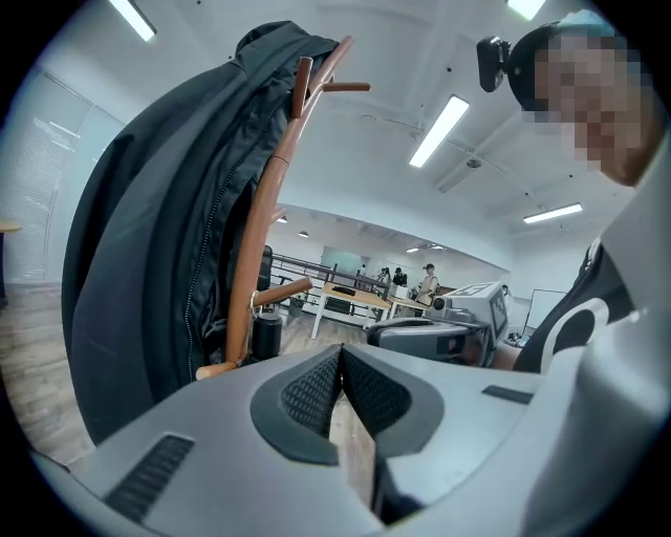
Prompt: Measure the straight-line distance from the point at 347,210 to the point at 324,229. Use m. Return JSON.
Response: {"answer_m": 1.292}

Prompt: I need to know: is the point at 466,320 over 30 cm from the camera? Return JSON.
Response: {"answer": false}

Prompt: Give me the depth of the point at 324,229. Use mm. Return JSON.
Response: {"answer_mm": 4292}

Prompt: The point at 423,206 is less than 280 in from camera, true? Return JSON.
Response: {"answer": true}

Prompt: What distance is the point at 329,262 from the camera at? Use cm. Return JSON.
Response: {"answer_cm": 429.2}

